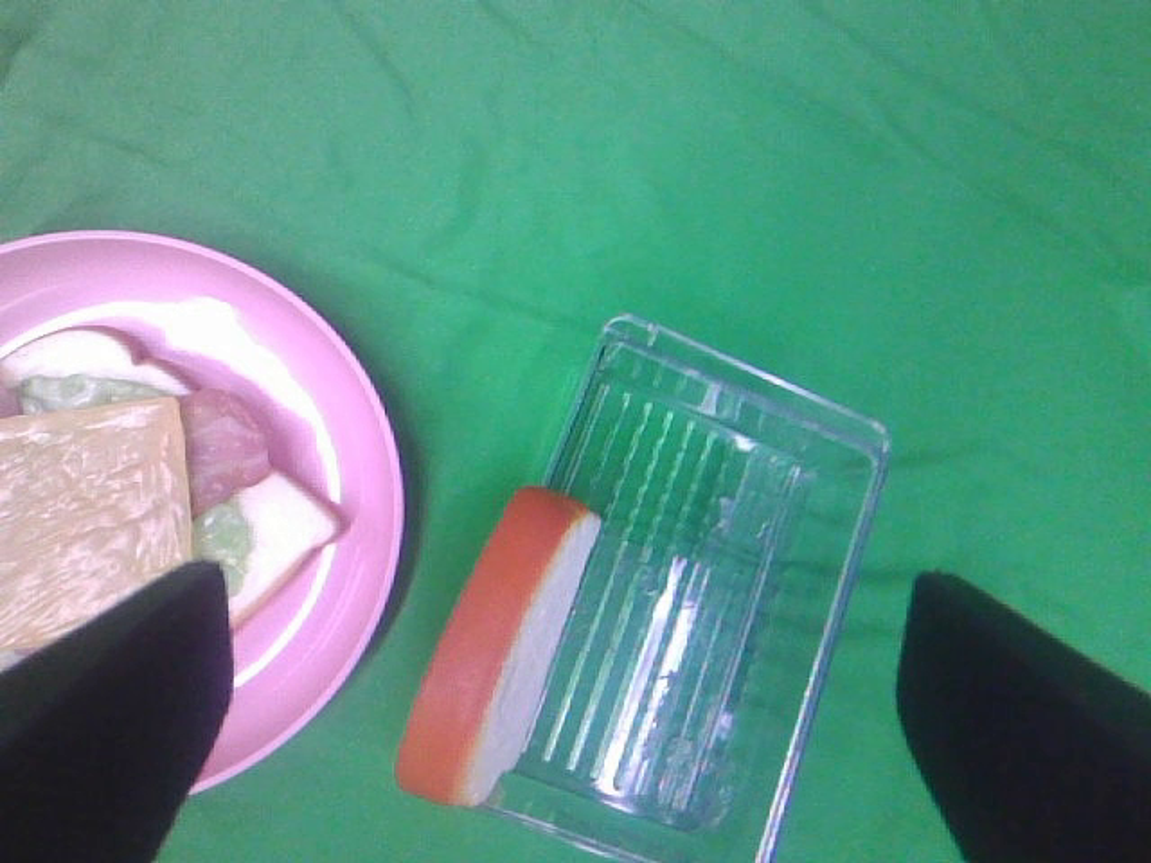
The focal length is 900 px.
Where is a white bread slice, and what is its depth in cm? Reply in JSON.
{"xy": [481, 691], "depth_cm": 25.2}
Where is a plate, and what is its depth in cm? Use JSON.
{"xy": [198, 310], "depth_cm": 36.0}
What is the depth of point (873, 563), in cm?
42.3
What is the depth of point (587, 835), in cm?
37.5
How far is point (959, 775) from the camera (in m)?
0.105
